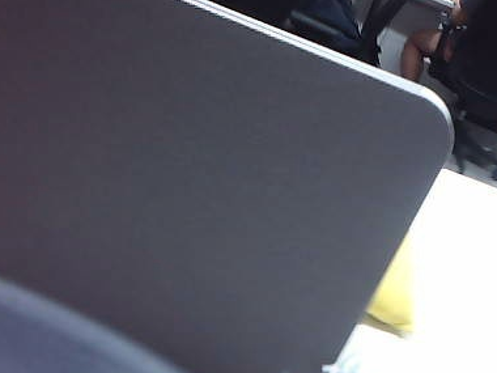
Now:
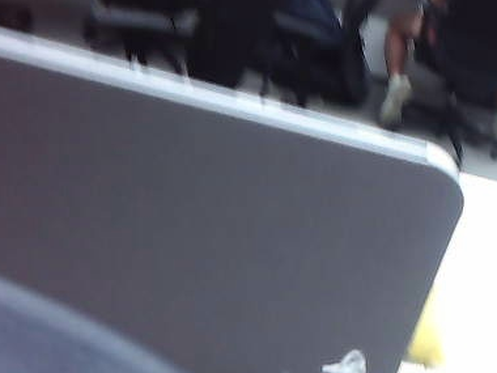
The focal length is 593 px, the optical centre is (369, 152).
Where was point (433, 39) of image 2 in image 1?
[449, 55]
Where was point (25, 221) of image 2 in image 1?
[34, 115]
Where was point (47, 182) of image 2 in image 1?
[59, 78]
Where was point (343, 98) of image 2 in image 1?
hidden
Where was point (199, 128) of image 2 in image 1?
[206, 41]
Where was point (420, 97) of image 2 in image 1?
hidden
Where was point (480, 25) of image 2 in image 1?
out of view
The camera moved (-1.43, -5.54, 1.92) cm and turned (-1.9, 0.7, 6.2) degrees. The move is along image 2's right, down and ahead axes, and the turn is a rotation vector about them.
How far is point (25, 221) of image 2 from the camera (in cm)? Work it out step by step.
In image 1: (34, 115)
Lens distortion: small
Without the rotation = (34, 115) rotated by (1.9, -0.7, -6.2) degrees = (21, 132)
Parallax in y = 132 - 221 = -89 px
Pixels from centre = 132 - 152 = -20 px
Depth = (focal length * move down - pixels from centre * move ahead) / parallax = (593 * (-5.54) - (-20) * 1.92) / (-89) = (-3285.22 - (-38.4)) / (-89) = -3246.82 / (-89) = 36.5 cm
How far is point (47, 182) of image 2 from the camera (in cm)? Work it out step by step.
In image 1: (59, 78)
Lens distortion: small
Without the rotation = (59, 78) rotated by (1.9, -0.7, -6.2) degrees = (41, 92)
Parallax in y = 92 - 182 = -90 px
Pixels from centre = 92 - 152 = -60 px
Depth = (focal length * move down - pixels from centre * move ahead) / parallax = (593 * (-5.54) - (-60) * 1.92) / (-90) = (-3285.22 - (-115.2)) / (-90) = -3170.02 / (-90) = 35.2 cm
